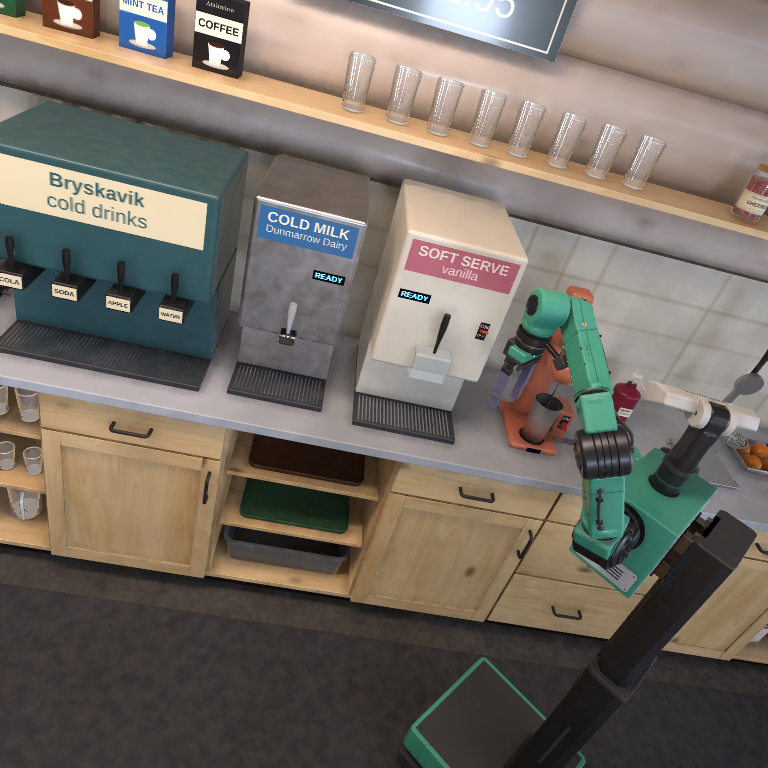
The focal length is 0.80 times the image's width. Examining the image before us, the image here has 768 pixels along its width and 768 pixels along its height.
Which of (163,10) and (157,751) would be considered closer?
(163,10)

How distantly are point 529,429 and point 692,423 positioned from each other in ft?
2.793

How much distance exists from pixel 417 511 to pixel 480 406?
1.445ft

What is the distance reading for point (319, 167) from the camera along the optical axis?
1.889 meters

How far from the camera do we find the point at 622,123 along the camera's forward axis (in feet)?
6.432

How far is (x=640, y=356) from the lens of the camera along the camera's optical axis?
8.007ft

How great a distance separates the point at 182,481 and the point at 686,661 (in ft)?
7.404

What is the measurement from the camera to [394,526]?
2148 mm

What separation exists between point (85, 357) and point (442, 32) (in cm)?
144.7

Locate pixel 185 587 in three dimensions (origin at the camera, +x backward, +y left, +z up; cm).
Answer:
(-236.4, 75.7, -77.6)

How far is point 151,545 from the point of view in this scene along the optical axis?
2.206 metres

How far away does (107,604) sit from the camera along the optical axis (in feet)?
7.310

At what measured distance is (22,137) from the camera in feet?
5.080

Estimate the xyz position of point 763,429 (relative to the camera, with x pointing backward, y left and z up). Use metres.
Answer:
(-2.634, -1.613, -0.193)

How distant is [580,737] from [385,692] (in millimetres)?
847

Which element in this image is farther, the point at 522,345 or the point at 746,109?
the point at 746,109

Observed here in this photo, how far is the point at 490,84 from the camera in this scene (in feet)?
6.213

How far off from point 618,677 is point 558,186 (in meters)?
1.500

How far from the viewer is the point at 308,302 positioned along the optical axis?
1.759 meters

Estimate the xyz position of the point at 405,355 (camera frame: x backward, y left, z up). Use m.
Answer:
(-1.826, -0.063, 0.084)

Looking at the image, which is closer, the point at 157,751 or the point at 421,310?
the point at 421,310

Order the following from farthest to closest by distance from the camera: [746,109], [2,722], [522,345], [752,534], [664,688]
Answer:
[664,688] > [746,109] > [2,722] > [752,534] > [522,345]

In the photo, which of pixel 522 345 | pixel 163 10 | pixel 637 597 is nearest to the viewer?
pixel 522 345
